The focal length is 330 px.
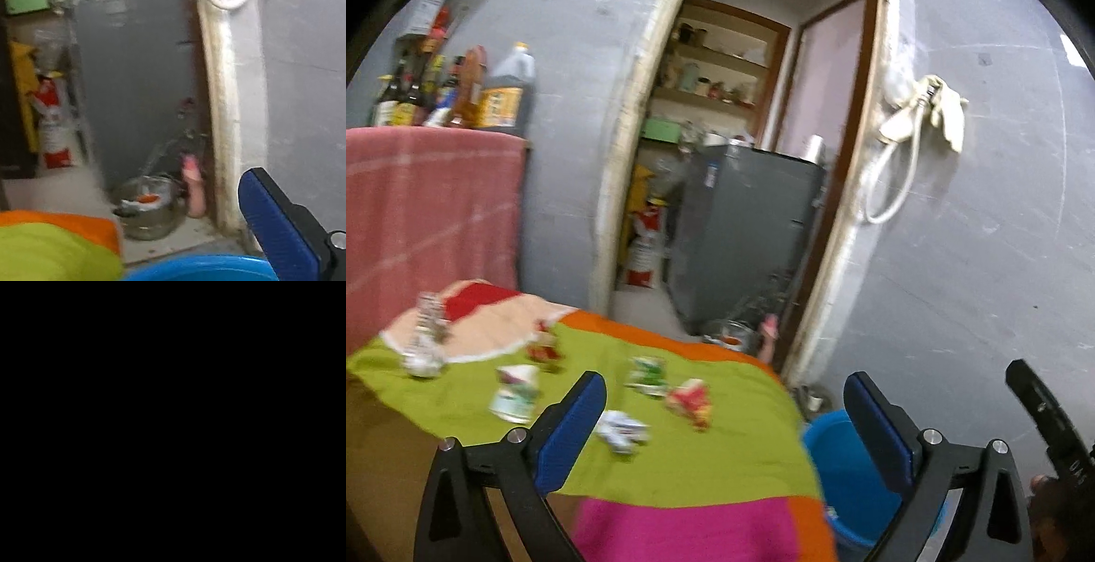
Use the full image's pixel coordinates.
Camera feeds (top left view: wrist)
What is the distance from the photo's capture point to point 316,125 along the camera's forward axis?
2.395 feet

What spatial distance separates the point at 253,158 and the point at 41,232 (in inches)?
28.78

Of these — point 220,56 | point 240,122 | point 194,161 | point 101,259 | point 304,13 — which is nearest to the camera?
point 101,259

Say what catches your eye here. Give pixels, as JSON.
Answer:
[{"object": "doorway", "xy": [59, 18]}]

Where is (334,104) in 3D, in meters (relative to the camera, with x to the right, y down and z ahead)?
(0.356, -0.059, 0.652)

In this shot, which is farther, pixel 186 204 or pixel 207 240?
pixel 186 204

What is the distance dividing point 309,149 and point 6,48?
1.390 meters

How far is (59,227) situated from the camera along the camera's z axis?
16.09 inches

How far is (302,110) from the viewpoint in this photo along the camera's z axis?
771 mm

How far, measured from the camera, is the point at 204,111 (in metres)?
1.012

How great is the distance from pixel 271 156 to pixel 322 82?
13.32 inches

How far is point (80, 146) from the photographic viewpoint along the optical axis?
1.744m

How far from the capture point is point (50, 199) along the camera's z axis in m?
1.399

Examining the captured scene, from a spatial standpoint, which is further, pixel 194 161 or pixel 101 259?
pixel 194 161

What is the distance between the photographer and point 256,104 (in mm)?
931

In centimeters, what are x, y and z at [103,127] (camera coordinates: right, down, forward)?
(-25.5, -4.6, 119.5)

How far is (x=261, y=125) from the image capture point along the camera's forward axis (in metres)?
0.956

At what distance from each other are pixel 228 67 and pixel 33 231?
0.671 meters
